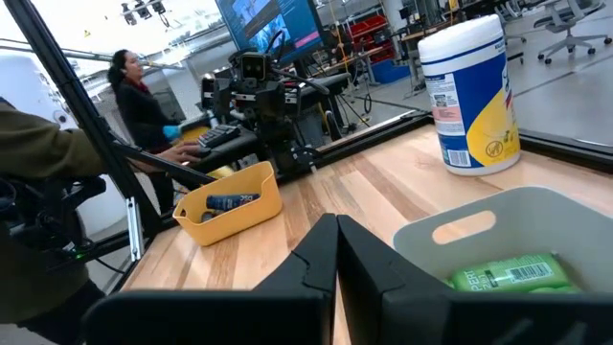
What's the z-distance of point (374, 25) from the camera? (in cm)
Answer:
~567.3 centimetres
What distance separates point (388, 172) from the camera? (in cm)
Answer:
~60.1 centimetres
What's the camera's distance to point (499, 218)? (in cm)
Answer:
~29.0 centimetres
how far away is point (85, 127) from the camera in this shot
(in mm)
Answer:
~676 millimetres
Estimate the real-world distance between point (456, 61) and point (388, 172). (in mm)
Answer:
~244 millimetres
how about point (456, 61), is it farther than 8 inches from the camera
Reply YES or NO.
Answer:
YES
